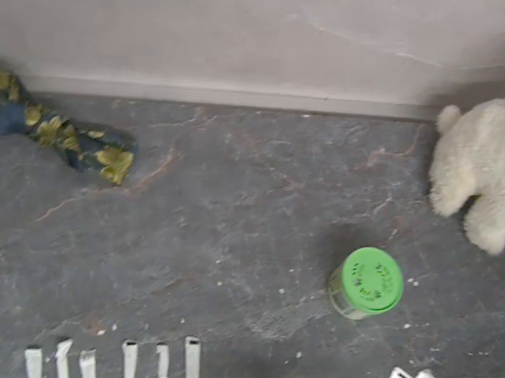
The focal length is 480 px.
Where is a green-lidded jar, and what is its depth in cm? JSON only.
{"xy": [364, 282], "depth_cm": 50.7}
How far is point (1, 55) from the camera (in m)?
0.563
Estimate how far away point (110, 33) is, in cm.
53.7
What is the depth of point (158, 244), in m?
0.538
